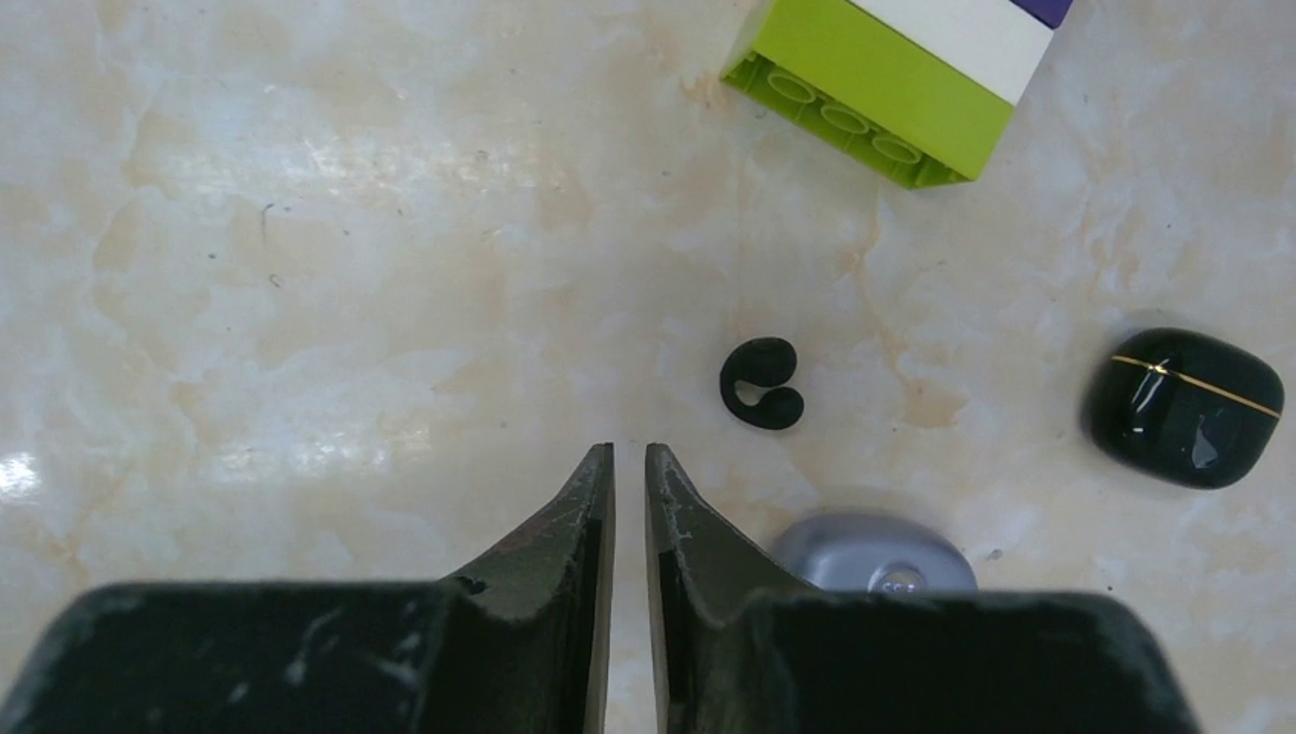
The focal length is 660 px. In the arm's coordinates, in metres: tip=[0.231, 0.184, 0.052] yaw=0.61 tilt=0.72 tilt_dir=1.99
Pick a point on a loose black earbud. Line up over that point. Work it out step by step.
Loose black earbud: at (761, 381)
Where the gripper would land: (609, 420)
Gap right in the picture ≈ 0.042 m
Gap up in the picture ≈ 0.012 m
Picture right, in the arm's axes = (cos(yaw), sin(yaw)) = (cos(0.61), sin(0.61)) = (0.820, 0.573)
Picture up, in the arm's axes = (-sin(yaw), cos(yaw)) = (-0.573, 0.820)
Move = gap right * picture right + gap up * picture up = 0.042 * (0.820, 0.573) + 0.012 * (-0.573, 0.820) = (0.028, 0.034) m
Goal = tip + move = (0.231, 0.184) + (0.028, 0.034) = (0.259, 0.218) m
Distance to move = sqrt(0.028^2 + 0.034^2) = 0.044 m
Lined up to begin with (within 0.02 m)? 0.044 >= 0.02, so no
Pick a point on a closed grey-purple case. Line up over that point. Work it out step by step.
Closed grey-purple case: at (871, 551)
Where the gripper would land: (609, 420)
Gap right in the picture ≈ 0.071 m
Gap up in the picture ≈ -0.035 m
Picture right, in the arm's axes = (cos(yaw), sin(yaw)) = (cos(0.61), sin(0.61)) = (0.820, 0.573)
Picture up, in the arm's axes = (-sin(yaw), cos(yaw)) = (-0.573, 0.820)
Move = gap right * picture right + gap up * picture up = 0.071 * (0.820, 0.573) + (-0.035) * (-0.573, 0.820) = (0.078, 0.012) m
Goal = tip + move = (0.231, 0.184) + (0.078, 0.012) = (0.309, 0.196) m
Distance to move = sqrt(0.078^2 + 0.012^2) = 0.079 m
Lined up to begin with (within 0.02 m)? 0.079 >= 0.02, so no
